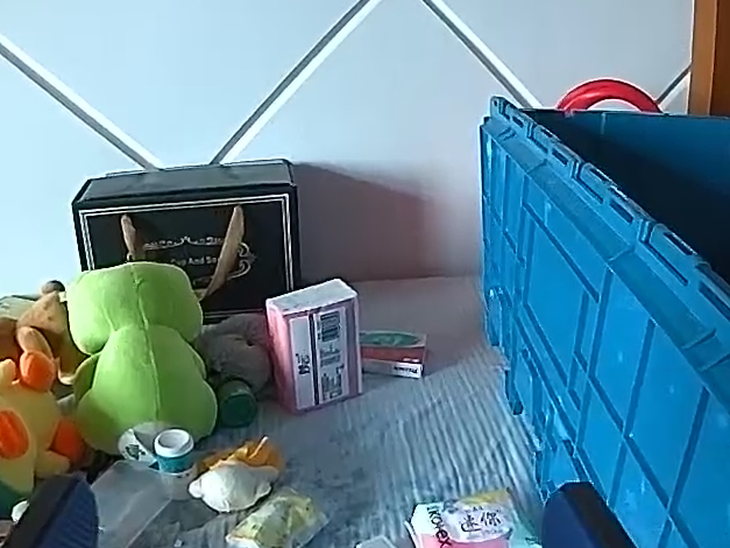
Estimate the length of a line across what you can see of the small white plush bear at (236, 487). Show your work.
Real size ~ 6.3 cm
Edge pixels: (193, 480), (267, 493)
Apparent size = sqrt((267 - 193)**2 + (493 - 480)**2) = 75 px
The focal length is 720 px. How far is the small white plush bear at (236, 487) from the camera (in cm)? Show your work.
Distance from the camera = focal length * real size / apparent size = 720 * 6.3 / 75 = 60.5 cm
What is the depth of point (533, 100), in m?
0.970
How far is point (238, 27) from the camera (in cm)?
89.7
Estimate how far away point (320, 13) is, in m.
0.898
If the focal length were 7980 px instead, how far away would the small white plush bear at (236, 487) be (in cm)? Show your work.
Distance from the camera = focal length * real size / apparent size = 7980 * 6.3 / 75 = 670.3 cm
